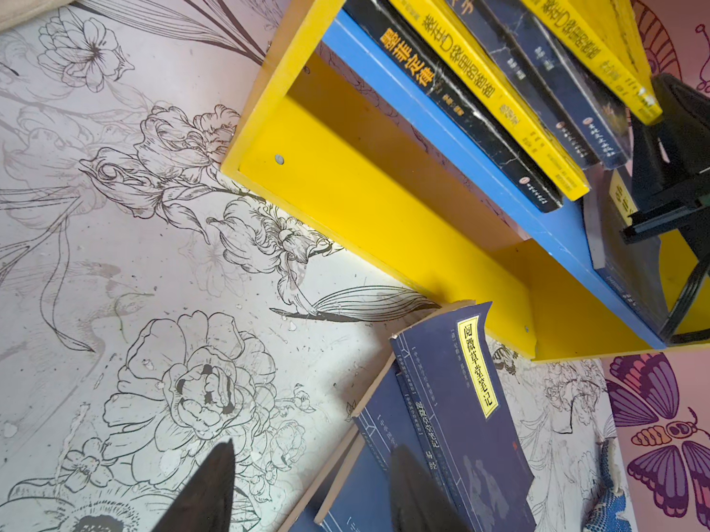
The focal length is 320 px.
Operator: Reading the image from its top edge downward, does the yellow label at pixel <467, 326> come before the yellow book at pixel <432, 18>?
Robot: no
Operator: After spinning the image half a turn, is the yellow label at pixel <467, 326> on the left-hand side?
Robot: yes
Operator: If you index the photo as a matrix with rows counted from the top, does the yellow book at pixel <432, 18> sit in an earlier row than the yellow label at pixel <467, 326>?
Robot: yes
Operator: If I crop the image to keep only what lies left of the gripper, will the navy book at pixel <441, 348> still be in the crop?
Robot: no
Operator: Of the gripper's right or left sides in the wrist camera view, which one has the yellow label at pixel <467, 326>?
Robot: right
